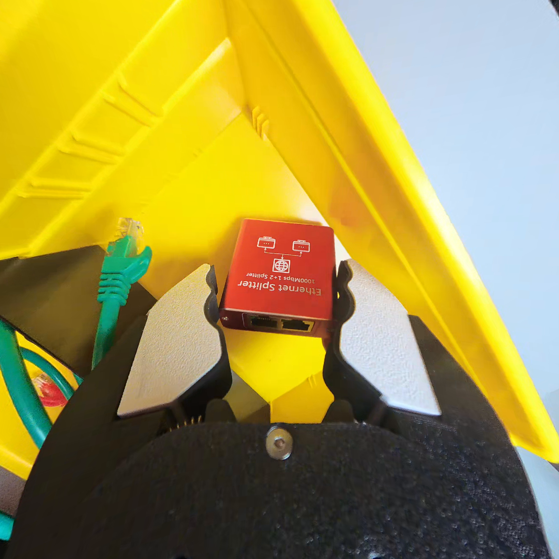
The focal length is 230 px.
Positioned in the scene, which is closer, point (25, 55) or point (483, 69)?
point (25, 55)

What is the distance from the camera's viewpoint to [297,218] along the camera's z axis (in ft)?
0.53

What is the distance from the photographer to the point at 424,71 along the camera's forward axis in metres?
0.14

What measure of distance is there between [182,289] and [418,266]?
0.313 feet

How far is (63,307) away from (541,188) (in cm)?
29.3

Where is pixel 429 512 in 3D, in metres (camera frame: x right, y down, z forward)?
(0.026, 0.040, 0.041)

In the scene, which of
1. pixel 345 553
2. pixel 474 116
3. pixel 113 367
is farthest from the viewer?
pixel 474 116

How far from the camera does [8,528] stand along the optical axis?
0.09 metres

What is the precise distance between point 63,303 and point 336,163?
0.461 feet

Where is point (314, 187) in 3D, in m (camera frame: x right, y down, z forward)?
(0.020, -0.051, 0.131)

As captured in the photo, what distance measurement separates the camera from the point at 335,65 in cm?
5.3

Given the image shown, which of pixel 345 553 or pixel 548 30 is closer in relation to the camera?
pixel 345 553

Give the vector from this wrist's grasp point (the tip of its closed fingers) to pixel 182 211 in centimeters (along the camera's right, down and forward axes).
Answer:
(-6.5, -3.7, 1.4)

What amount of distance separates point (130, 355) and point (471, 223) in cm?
21.2

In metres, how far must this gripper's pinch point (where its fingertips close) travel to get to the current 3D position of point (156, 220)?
0.09

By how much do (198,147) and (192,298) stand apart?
3.78 inches

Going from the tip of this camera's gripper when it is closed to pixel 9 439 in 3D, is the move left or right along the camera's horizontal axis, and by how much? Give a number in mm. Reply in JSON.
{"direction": "left", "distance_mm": 187}

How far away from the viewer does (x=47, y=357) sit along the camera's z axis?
0.631ft

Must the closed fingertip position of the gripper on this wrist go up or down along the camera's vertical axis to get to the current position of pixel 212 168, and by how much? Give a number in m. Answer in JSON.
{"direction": "up", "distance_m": 0.063}

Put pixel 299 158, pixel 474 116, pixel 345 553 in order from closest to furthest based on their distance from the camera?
pixel 345 553 < pixel 299 158 < pixel 474 116

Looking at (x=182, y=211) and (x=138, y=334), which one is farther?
(x=182, y=211)

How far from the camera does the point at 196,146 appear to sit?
13.7 centimetres

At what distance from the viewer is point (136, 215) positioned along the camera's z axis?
15.6 cm

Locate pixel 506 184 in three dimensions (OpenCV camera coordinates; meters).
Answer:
(0.151, -0.063, 0.156)

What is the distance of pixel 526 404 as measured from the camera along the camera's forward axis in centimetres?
8.4

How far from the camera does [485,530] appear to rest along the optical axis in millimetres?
39

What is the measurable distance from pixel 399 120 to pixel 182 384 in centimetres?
18.0
